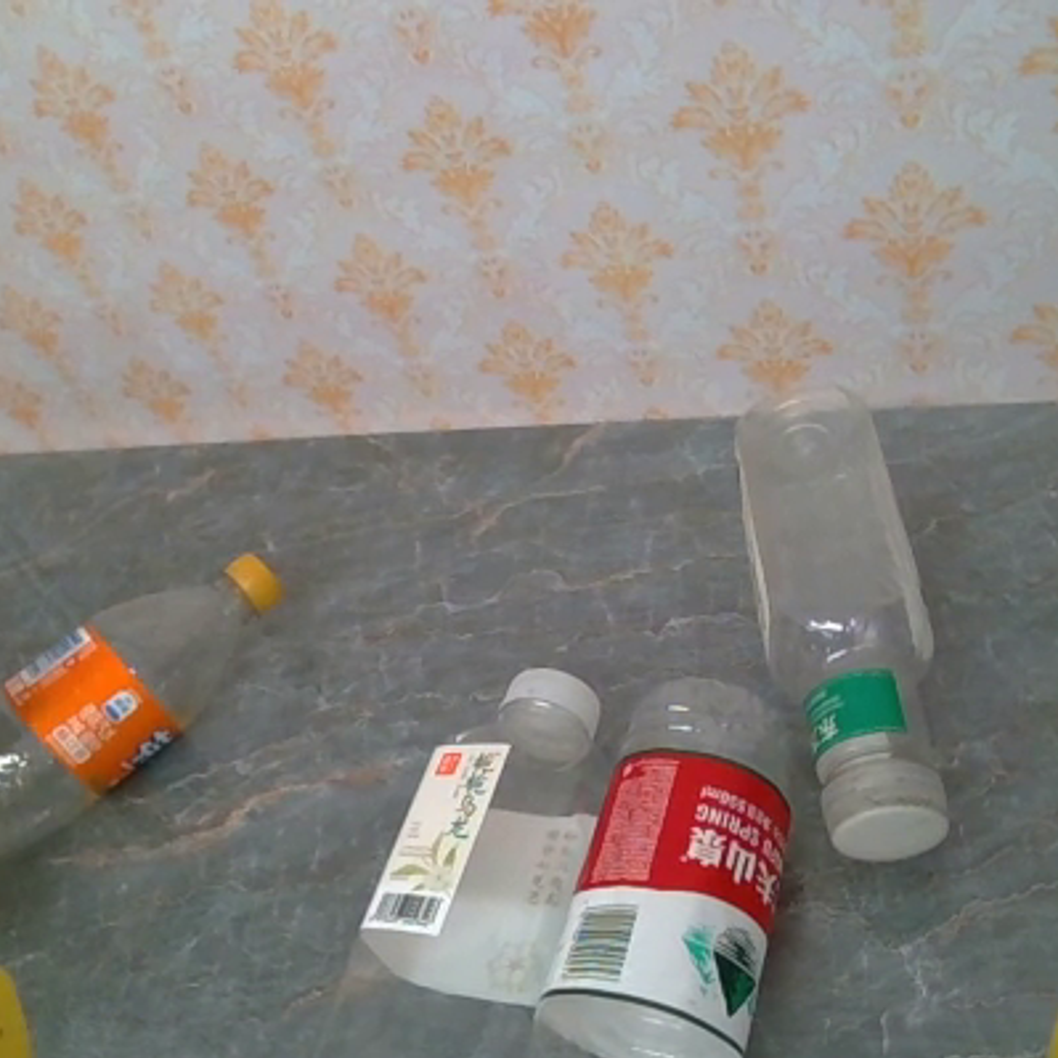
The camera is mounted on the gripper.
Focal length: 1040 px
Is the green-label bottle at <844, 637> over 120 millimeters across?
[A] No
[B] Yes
[A]
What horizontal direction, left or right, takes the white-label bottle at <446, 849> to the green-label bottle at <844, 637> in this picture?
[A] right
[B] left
[A]
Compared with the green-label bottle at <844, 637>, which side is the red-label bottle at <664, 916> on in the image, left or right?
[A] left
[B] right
[A]
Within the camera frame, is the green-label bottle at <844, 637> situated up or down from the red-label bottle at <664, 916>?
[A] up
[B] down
[A]
